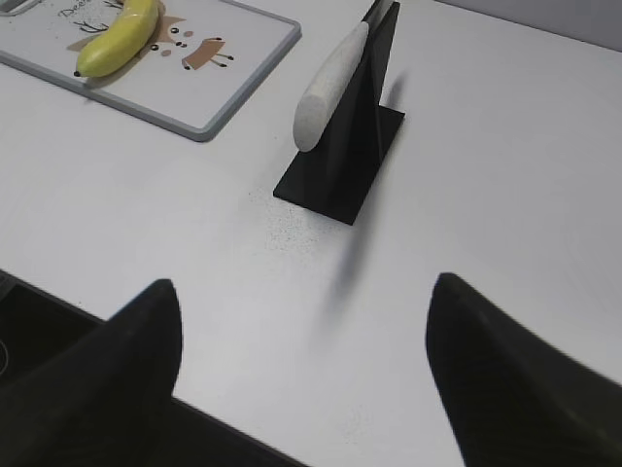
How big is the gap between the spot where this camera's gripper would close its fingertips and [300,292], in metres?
0.258

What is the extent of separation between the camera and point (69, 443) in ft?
0.216

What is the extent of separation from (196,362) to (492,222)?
27.4 centimetres

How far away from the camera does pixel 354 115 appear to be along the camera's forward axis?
39.4 centimetres

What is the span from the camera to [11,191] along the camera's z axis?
1.380ft

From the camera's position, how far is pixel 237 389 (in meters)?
0.330

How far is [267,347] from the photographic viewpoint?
1.143 feet

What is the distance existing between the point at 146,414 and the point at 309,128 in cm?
20.3

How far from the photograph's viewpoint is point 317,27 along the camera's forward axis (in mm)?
589

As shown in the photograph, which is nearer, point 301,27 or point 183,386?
point 183,386

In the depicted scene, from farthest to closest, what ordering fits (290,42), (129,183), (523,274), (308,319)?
(290,42)
(129,183)
(523,274)
(308,319)

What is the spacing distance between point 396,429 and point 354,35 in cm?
27.2

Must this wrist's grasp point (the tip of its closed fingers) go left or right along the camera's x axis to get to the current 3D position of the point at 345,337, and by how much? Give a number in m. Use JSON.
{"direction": "right", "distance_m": 0.026}

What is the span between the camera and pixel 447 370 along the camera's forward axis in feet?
0.358

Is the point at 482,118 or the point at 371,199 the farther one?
the point at 482,118

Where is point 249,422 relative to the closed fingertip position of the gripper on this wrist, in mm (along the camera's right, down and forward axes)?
(-41, 112, 197)

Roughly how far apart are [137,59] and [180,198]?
0.665ft

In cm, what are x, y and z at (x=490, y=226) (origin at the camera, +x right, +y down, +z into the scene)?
(15.6, 0.9, 42.2)

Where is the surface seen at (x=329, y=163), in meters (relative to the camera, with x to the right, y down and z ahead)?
(0.014, -0.041, 0.379)

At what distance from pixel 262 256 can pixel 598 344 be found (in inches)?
10.45

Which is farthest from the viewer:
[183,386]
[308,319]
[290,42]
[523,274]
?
[290,42]

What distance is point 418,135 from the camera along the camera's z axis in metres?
0.486

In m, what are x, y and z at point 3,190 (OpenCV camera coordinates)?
(-0.271, -0.022, 0.421)

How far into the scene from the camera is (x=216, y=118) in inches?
18.77

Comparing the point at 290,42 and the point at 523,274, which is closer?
the point at 523,274

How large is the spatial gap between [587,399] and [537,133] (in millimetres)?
480

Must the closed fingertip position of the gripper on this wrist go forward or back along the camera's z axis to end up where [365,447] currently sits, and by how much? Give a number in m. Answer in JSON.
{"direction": "forward", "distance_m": 0.192}
